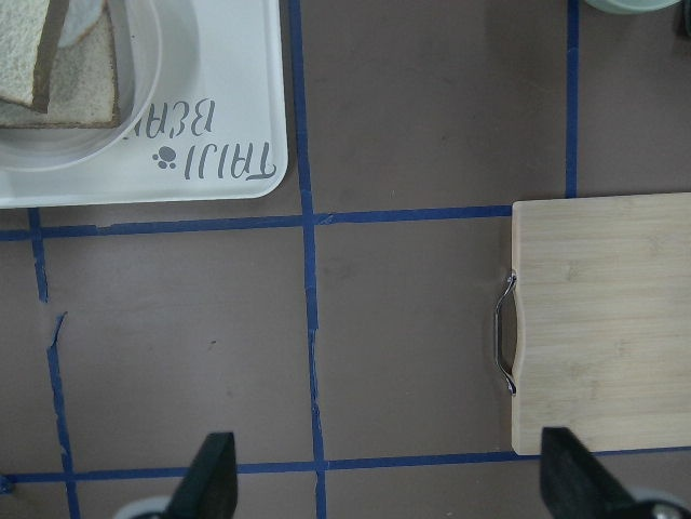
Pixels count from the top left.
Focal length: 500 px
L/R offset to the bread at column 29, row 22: 25 cm left
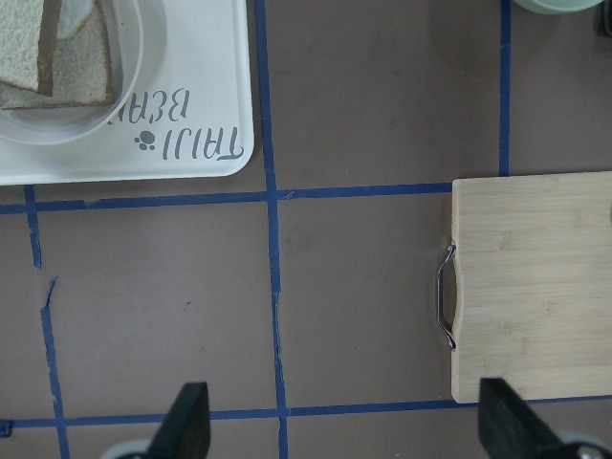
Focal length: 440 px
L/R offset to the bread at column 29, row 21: 25 cm left
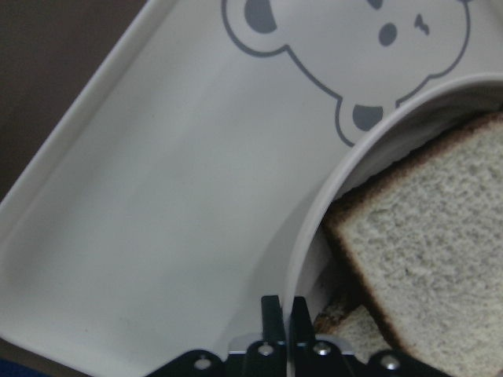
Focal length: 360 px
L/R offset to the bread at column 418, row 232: 5 cm right
